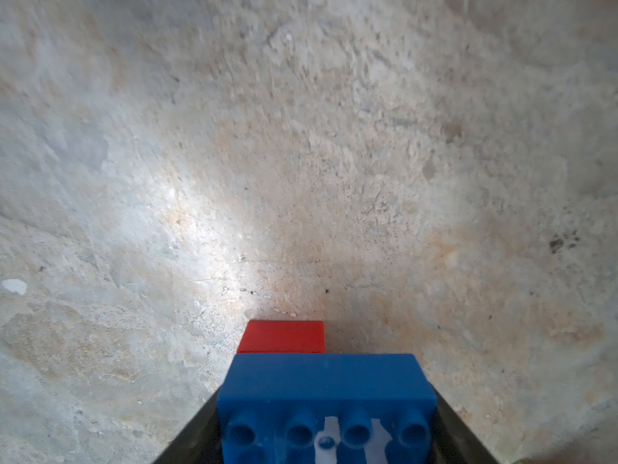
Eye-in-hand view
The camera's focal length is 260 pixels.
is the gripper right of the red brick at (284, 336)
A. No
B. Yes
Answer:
B
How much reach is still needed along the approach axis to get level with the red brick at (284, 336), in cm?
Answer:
1.4 centimeters.
